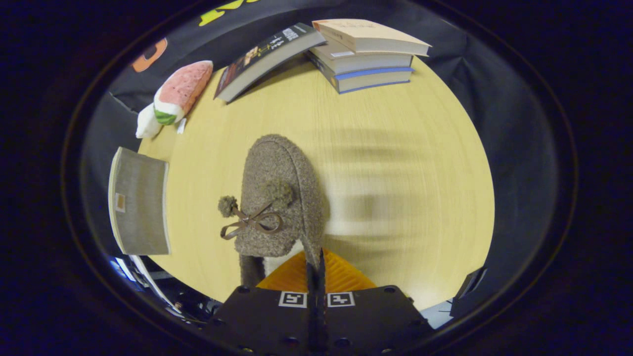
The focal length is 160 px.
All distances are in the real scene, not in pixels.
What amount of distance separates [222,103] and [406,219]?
1.468 feet

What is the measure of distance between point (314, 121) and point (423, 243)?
26.2cm

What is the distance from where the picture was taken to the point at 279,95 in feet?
0.839

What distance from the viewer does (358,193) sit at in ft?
0.653

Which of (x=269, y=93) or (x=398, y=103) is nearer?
(x=398, y=103)

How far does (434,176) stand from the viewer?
0.191 meters

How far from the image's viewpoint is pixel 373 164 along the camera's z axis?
20.6 centimetres

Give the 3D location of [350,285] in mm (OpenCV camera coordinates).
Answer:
(19, 76, 80)

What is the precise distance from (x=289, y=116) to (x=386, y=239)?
25.5 cm

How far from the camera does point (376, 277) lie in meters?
0.166

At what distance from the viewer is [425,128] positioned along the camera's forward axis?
20.8 cm

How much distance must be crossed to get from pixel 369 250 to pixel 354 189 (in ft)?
0.309

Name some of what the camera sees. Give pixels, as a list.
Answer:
- shoe (279, 198)

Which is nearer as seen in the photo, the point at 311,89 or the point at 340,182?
the point at 340,182

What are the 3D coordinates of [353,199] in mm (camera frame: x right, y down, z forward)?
(41, 26, 198)

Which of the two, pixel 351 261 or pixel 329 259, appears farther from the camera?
pixel 351 261

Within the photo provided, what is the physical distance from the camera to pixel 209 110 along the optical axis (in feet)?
0.924

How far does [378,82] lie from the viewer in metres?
0.221
